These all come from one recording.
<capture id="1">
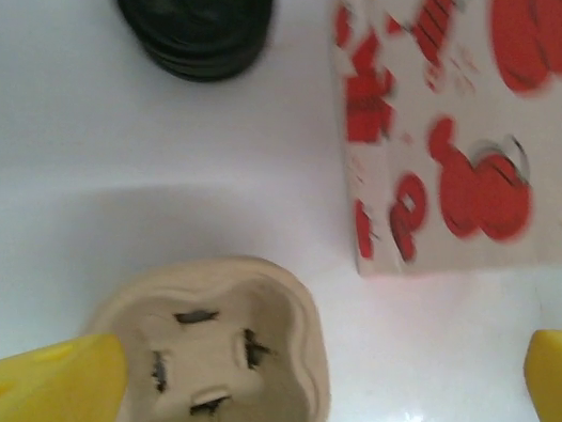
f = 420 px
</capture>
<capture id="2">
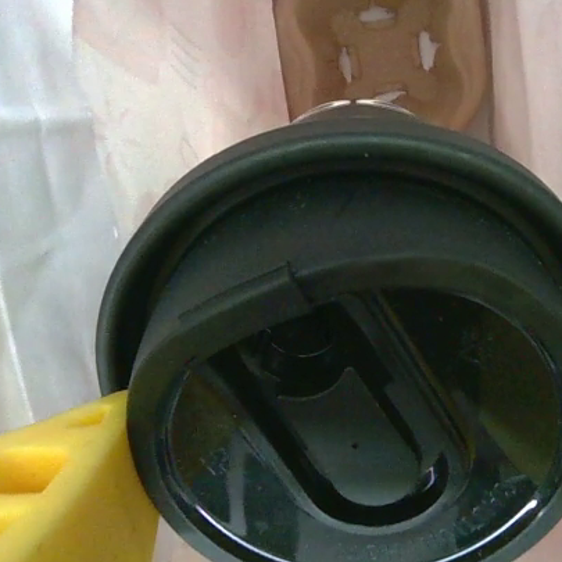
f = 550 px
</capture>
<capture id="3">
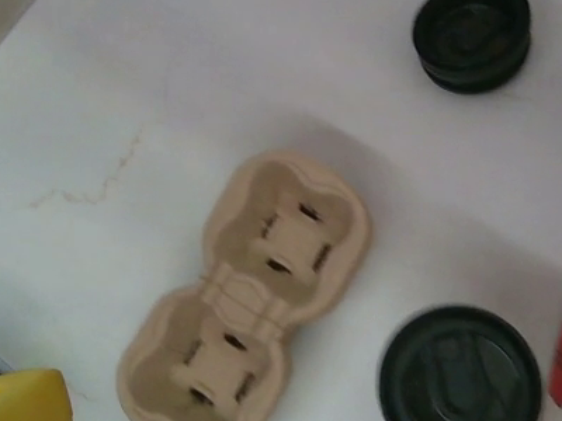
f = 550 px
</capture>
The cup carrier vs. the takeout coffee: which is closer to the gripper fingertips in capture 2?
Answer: the takeout coffee
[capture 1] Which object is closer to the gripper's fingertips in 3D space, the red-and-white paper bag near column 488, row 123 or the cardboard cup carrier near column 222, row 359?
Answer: the red-and-white paper bag
